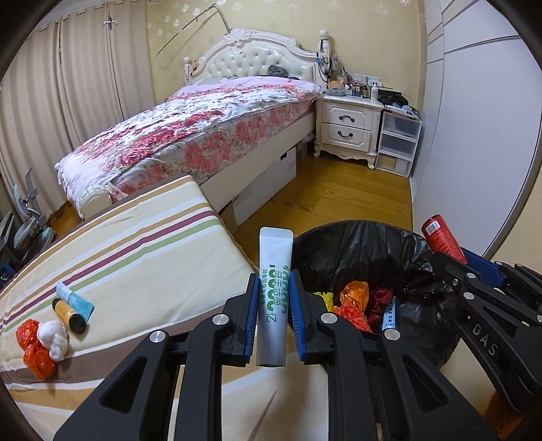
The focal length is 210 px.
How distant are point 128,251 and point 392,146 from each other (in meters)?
1.762

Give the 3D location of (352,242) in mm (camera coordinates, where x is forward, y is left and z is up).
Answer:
(319, -127, -23)

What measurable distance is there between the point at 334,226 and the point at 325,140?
4.880 ft

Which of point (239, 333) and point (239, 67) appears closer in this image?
point (239, 333)

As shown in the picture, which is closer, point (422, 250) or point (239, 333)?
point (239, 333)

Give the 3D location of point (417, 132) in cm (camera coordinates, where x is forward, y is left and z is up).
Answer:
(118.9, -110.4, 72.9)

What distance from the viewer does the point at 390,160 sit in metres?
1.455

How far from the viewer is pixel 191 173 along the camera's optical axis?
66.2 centimetres

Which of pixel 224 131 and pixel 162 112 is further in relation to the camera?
pixel 162 112

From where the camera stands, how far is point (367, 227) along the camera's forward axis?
0.318 meters

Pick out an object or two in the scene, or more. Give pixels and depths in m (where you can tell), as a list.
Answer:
- white nightstand [349, 129]: 1.419 m
- small yellow bottle [69, 314]
- bin [352, 237]: 0.320 m
- floral cover [203, 129]: 0.656 m
- white wad [56, 339]
- striped table [142, 258]: 0.196 m

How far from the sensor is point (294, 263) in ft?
0.971

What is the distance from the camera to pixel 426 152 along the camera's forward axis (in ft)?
3.295

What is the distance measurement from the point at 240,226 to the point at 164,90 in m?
2.796

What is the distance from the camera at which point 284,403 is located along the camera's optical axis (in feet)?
0.324

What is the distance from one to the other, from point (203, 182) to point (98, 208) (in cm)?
42.4

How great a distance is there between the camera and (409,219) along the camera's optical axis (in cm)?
110.1

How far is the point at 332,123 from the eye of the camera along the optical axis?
1.452 metres
